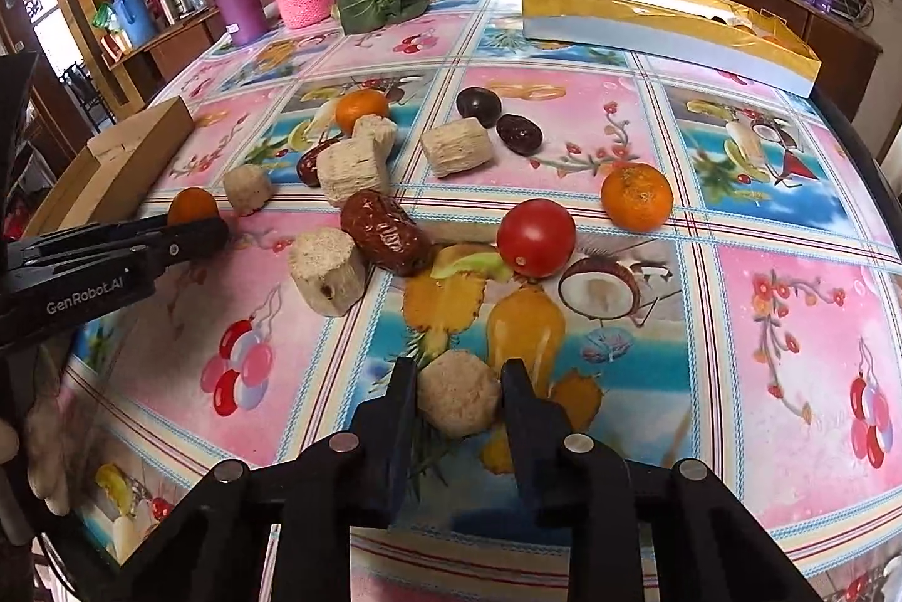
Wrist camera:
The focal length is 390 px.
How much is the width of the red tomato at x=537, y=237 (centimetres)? 3.1 centimetres wide.
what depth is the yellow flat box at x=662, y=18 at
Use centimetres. The camera is 22.6 centimetres from the yellow flat box at x=662, y=18.
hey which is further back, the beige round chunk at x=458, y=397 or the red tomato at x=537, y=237 The red tomato.
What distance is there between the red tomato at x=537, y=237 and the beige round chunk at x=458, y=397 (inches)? About 2.5 inches apart.
